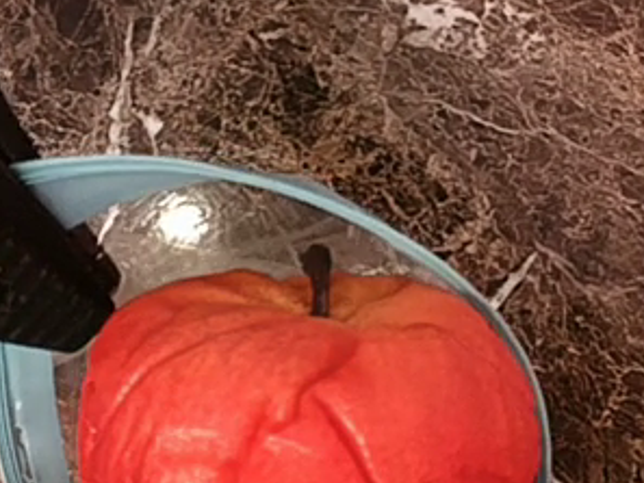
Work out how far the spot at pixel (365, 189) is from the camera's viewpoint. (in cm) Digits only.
25.0
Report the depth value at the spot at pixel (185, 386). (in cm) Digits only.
7.3
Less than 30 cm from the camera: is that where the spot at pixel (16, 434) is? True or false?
True
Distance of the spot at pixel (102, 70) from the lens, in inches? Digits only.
10.6
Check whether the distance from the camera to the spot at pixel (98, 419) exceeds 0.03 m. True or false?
True
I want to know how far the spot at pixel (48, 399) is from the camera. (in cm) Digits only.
12.5
